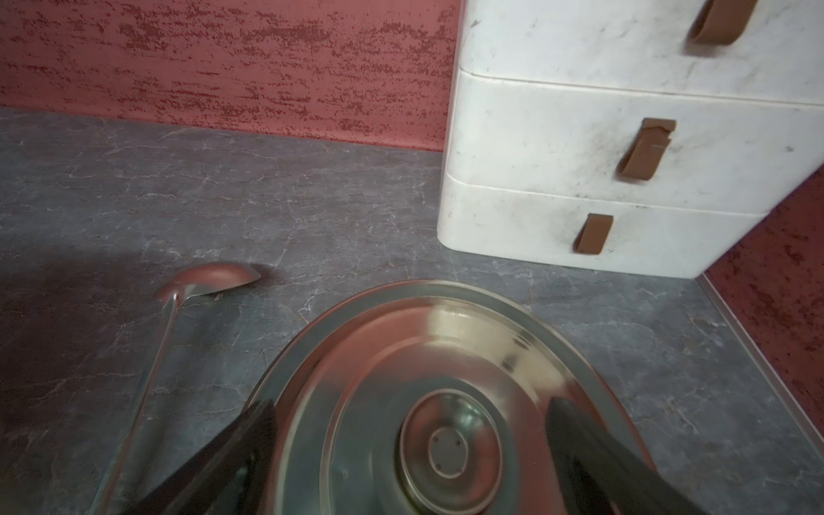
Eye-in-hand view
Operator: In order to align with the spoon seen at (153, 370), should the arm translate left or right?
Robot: left
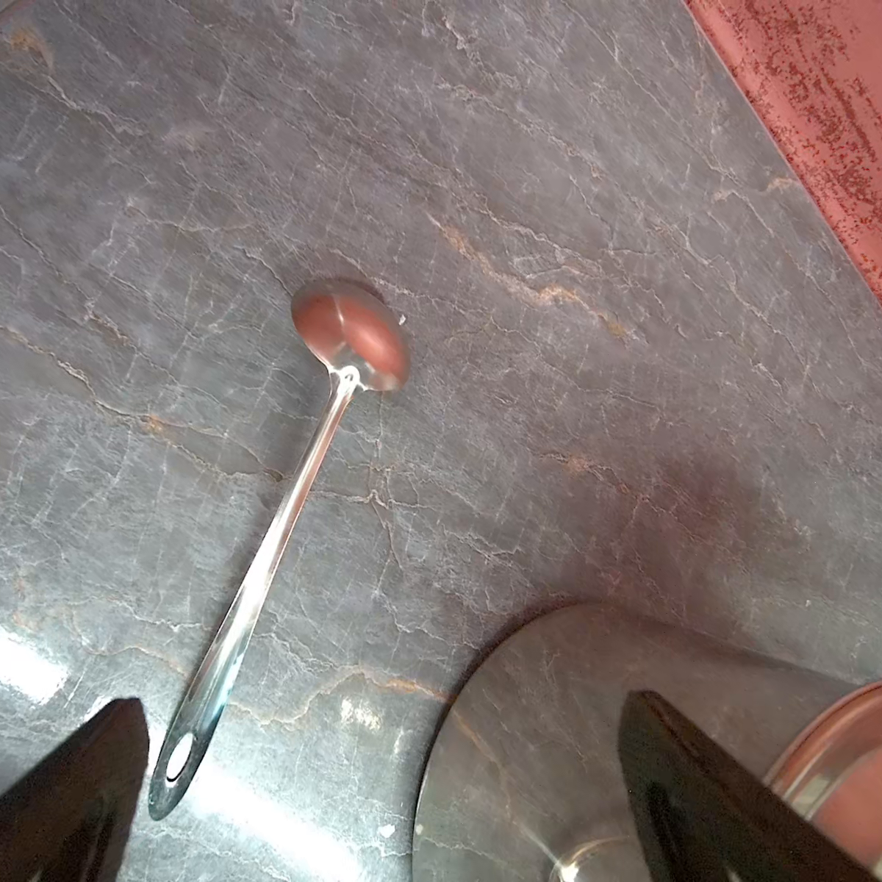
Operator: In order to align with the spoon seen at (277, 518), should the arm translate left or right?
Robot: left
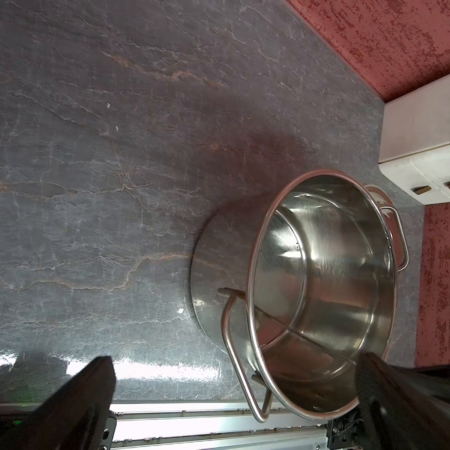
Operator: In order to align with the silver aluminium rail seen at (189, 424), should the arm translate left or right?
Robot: left
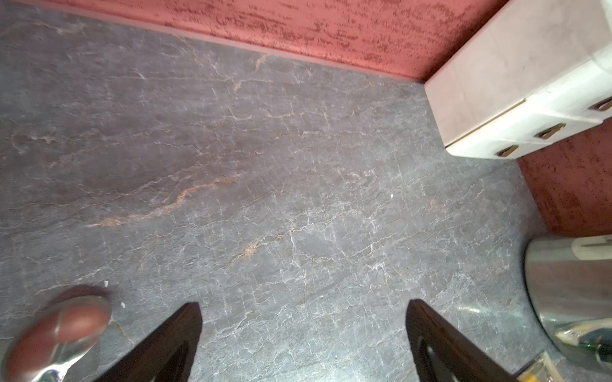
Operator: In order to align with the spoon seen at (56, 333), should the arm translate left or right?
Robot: left
